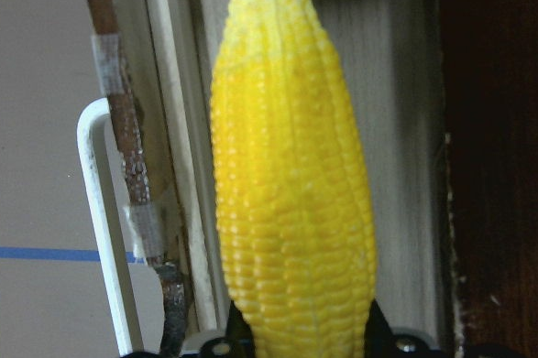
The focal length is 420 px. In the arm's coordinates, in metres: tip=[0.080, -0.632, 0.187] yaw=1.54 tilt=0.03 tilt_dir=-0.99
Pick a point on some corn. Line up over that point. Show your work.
Corn: pixel (294, 215)
Where the gripper would land: (300, 309)
Gap right in the image ≈ -0.002 m
Gap up in the image ≈ 0.047 m
Image right, in the arm's axes = (cos(yaw), sin(yaw)) = (cos(1.54), sin(1.54)) = (0.031, 1.000)
Image up, in the arm's axes = (-sin(yaw), cos(yaw)) = (-1.000, 0.031)
Move = gap right * image right + gap up * image up = -0.002 * (0.031, 1.000) + 0.047 * (-1.000, 0.031) = (-0.047, -0.001) m
New position = tip + move = (0.080, -0.632) + (-0.047, -0.001) = (0.033, -0.633) m
Distance to move = sqrt((-0.047)^2 + (-0.001)^2) = 0.047 m
Lined up already (within 0.02 m)? 0.047 >= 0.02, so no
